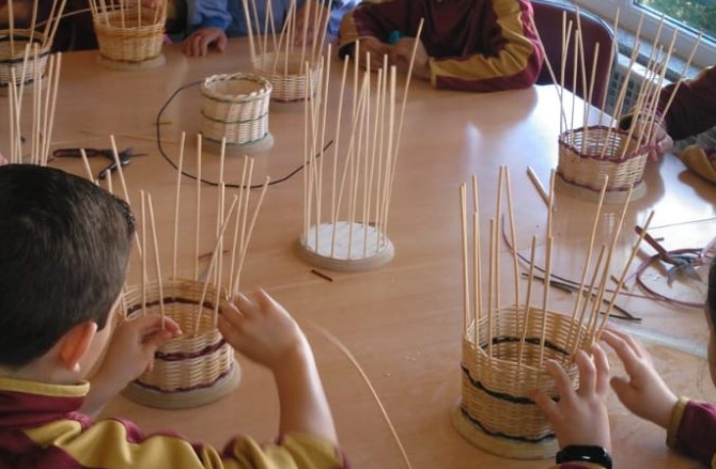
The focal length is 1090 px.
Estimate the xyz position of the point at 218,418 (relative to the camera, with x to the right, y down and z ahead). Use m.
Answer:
(-0.17, 0.23, 1.36)

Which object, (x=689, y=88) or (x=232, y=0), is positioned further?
(x=232, y=0)

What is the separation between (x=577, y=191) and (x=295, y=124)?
2.09ft

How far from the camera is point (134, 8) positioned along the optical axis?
2774mm

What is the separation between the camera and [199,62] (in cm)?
265

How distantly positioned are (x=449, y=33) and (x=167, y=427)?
161cm

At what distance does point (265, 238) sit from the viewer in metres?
1.82

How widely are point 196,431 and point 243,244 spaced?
293mm

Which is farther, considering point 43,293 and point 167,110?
point 167,110

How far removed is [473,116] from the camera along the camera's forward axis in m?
2.35

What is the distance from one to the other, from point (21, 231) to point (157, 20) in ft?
5.44

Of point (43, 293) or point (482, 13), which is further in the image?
point (482, 13)

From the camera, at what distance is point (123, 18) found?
260cm

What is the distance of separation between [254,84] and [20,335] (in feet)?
4.26

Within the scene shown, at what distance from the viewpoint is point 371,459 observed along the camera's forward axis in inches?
50.8

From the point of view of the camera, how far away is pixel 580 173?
1988mm

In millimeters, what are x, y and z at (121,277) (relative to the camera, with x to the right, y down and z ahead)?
(-246, 45, 1119)

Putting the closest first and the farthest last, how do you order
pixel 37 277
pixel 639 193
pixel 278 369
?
1. pixel 37 277
2. pixel 278 369
3. pixel 639 193

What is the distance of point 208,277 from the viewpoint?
1.37m

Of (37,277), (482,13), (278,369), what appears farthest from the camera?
(482,13)

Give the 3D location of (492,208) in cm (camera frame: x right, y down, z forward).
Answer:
(23, -5, 194)

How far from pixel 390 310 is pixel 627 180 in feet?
1.98

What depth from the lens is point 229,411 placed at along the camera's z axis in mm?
1370
